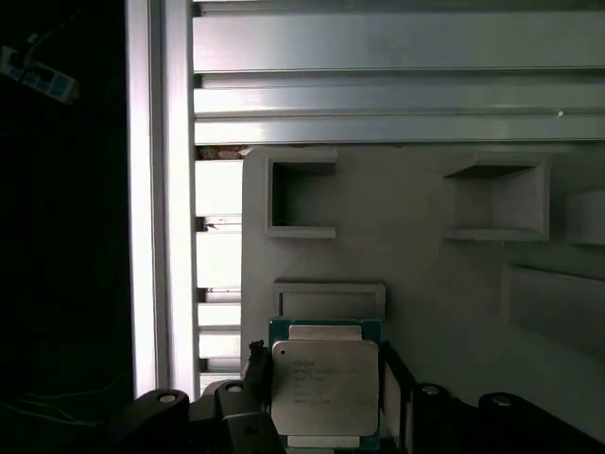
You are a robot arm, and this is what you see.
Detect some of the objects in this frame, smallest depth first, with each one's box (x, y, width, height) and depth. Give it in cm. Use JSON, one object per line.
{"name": "gray plastic tray", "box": [242, 144, 363, 297], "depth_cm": 20.1}
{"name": "white power strip", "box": [0, 46, 79, 58], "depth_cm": 102.0}

